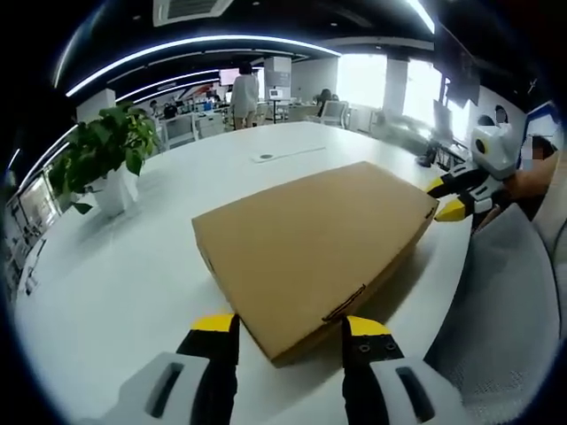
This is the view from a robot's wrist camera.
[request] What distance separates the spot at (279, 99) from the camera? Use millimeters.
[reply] 3073
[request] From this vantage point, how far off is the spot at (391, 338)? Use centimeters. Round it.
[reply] 7
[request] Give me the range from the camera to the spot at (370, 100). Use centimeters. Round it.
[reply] 351
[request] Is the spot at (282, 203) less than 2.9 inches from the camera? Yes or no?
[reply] No.
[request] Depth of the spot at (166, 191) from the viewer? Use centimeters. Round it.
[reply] 42
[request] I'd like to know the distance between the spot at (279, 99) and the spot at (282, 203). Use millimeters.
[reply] 3911
